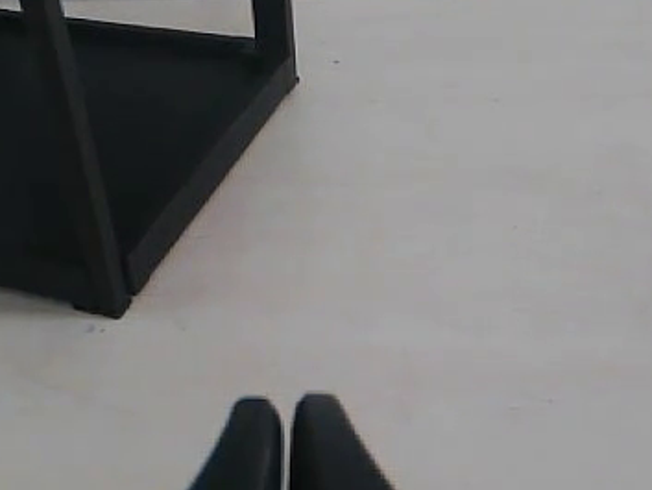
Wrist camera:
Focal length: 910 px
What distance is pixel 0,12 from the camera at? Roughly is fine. Maybe 62 cm.
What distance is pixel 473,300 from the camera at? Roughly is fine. Maybe 40 cm.
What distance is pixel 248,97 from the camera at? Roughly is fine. Maybe 51 cm.
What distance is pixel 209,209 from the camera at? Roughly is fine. Maybe 46 cm.
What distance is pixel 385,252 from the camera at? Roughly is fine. Maybe 43 cm.
